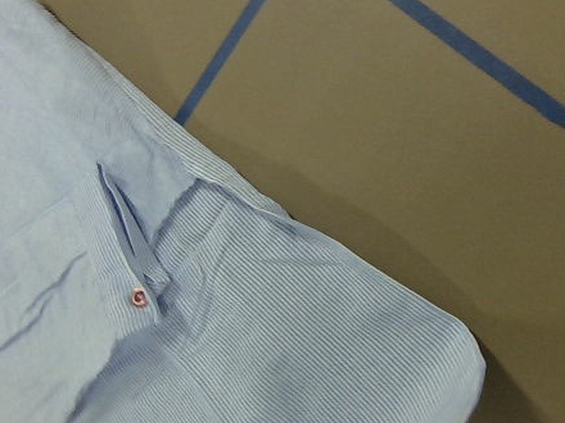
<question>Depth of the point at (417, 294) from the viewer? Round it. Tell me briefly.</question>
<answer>Estimated at 32 cm.</answer>
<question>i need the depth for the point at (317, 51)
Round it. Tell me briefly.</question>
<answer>36 cm or so.</answer>
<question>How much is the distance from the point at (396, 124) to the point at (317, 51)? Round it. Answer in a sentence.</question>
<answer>They're about 7 cm apart.</answer>
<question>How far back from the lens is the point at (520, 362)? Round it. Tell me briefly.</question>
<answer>Roughly 29 cm from the viewpoint.</answer>
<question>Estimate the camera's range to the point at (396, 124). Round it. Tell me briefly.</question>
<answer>Approximately 33 cm.</answer>
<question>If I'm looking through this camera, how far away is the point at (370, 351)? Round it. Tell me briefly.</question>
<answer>33 cm.</answer>
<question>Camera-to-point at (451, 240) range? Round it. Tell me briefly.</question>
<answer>About 31 cm.</answer>
